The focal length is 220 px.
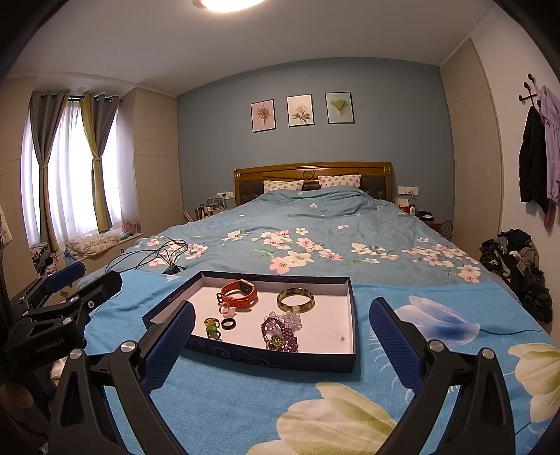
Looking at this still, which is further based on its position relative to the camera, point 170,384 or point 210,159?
point 210,159

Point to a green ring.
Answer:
[211,326]

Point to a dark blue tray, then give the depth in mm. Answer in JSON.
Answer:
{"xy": [266, 359], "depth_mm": 217}

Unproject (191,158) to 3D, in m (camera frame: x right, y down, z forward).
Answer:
(-1.258, -1.177, 2.676)

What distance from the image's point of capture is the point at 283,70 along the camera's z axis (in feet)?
6.574

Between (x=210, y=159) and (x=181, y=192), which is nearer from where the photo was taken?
(x=210, y=159)

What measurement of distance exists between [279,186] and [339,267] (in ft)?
5.764

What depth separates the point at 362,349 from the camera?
0.763ft

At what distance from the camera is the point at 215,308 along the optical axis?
347mm

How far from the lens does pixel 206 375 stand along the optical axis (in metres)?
0.208

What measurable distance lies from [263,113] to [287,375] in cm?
265.9

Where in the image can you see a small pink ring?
[226, 308]

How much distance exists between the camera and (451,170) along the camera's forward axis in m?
1.818

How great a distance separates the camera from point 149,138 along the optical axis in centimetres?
213.5

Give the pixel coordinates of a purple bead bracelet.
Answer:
(280,329)

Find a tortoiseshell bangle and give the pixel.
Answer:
(296, 299)

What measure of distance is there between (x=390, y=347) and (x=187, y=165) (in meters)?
3.195

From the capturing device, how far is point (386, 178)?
6.658 feet

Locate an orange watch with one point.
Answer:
(240, 294)

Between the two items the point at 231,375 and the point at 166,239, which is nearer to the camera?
the point at 231,375

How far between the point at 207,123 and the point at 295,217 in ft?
7.053

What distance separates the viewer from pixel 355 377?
0.193 m

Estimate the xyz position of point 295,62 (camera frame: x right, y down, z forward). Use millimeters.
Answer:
(175, -2188, 1930)
